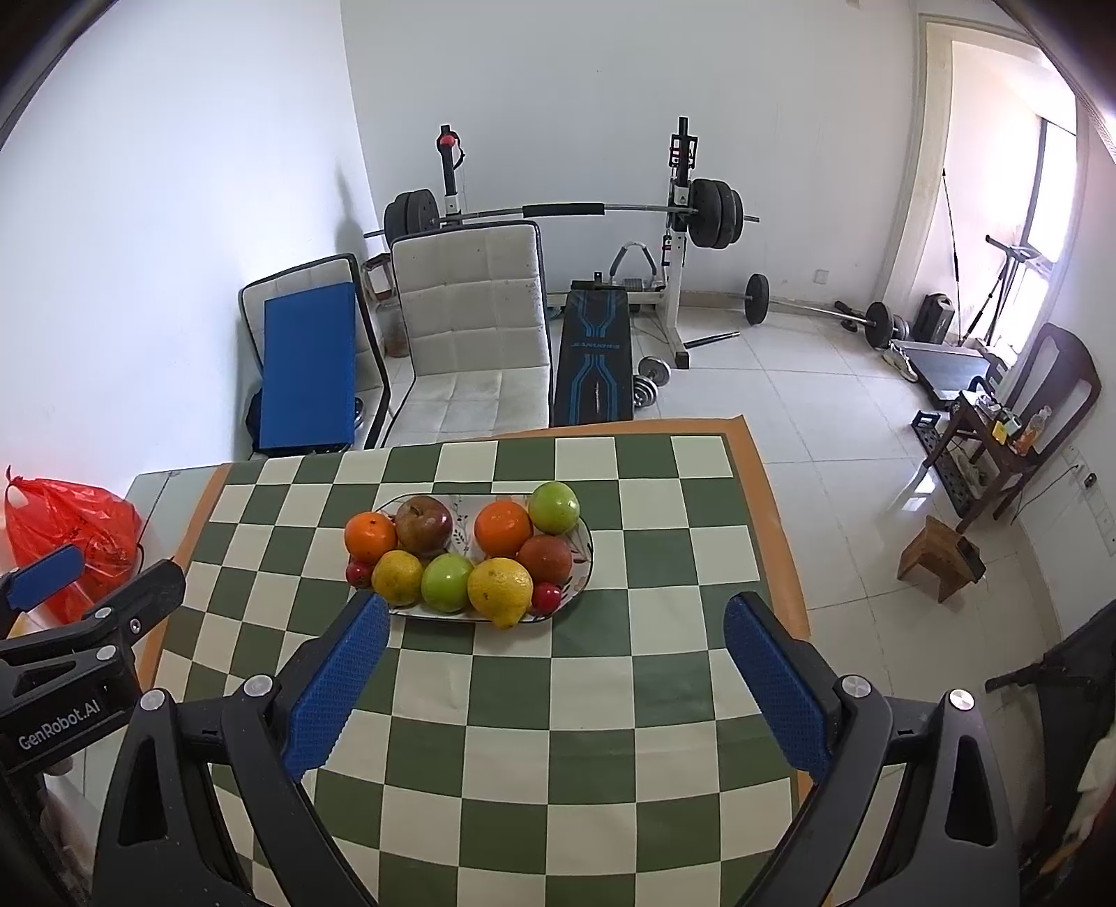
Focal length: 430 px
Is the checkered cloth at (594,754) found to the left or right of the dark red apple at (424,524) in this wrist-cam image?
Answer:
right
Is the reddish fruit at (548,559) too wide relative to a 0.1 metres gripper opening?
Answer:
nope
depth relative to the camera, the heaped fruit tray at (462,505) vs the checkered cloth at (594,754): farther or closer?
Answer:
farther
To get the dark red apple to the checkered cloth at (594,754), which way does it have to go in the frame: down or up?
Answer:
down
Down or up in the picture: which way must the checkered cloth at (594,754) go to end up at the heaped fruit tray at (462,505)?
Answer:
up
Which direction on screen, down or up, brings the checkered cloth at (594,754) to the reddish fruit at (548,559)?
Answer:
up
